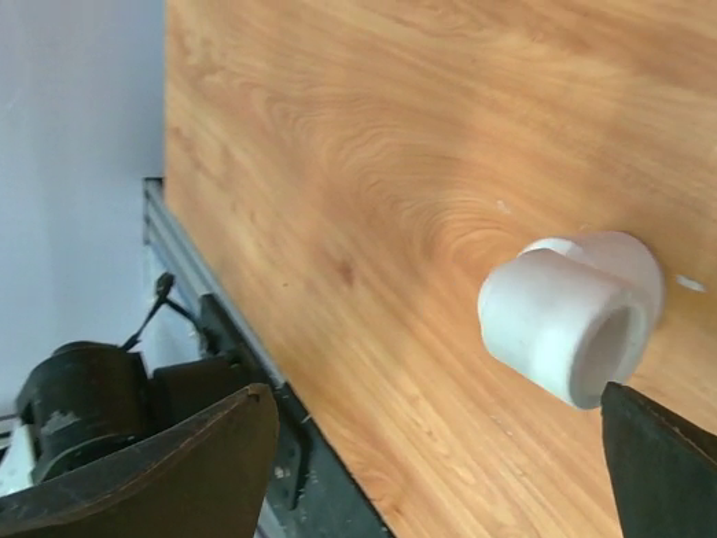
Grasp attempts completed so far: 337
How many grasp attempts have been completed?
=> 337 grasp attempts
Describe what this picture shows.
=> A white pipe fitting sits on a wood-grain table between two dark gripper fingers, with black equipment and a metal rail along the table's edge at the left.
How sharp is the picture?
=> Somewhat soft and slightly blurry
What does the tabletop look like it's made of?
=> Wood or wood-look laminate
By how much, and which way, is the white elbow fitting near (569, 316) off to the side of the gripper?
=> Right 3.7 cm.
